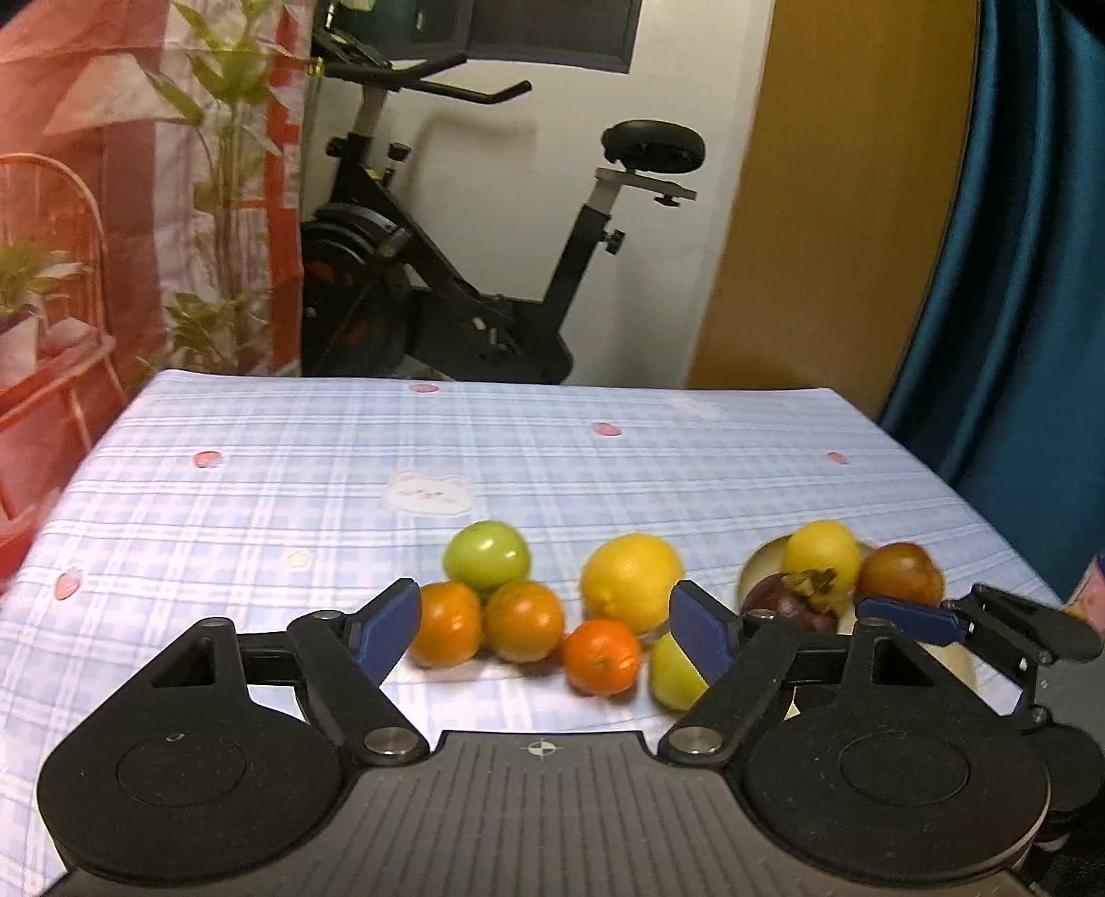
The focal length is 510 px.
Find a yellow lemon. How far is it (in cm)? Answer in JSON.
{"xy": [627, 580], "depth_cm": 24.6}
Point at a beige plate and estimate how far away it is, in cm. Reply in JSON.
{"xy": [765, 562], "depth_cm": 30.0}
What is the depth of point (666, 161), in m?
0.779
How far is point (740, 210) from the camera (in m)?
0.568
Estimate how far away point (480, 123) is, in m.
1.065
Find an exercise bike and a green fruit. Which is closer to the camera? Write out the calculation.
Exercise bike: at (366, 316), depth ≈ 110.1 cm
Green fruit: at (489, 553), depth ≈ 25.5 cm
Comparison: 25.5 < 110.1
Closer to the camera: green fruit
